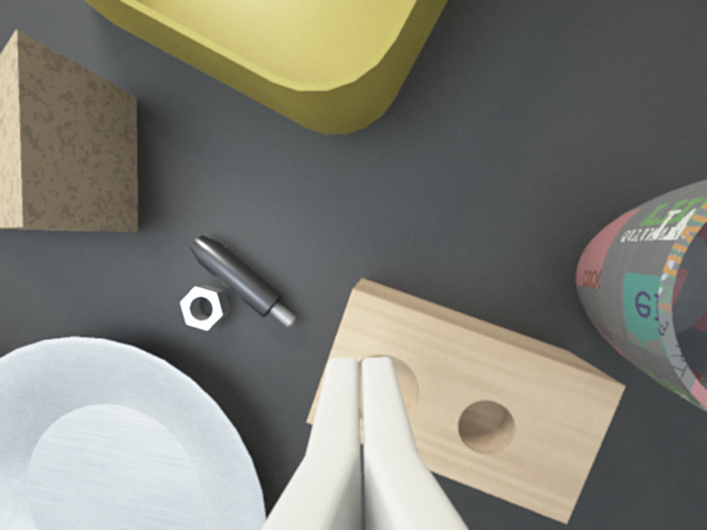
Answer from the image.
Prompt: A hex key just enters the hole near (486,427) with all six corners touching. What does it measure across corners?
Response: about 1.7 cm

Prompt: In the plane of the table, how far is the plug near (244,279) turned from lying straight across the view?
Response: about 39°

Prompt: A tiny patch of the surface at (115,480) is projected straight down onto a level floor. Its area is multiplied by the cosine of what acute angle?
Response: about 0°

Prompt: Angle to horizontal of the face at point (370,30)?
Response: about 0°

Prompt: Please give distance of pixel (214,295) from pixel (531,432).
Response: about 12.5 cm

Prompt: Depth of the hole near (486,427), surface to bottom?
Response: about 1.2 cm

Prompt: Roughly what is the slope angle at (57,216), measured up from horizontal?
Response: about 90°

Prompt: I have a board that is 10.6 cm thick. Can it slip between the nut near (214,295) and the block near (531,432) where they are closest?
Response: no

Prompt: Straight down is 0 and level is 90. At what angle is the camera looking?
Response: about 7°

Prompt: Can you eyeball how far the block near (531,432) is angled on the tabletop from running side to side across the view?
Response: about 19°

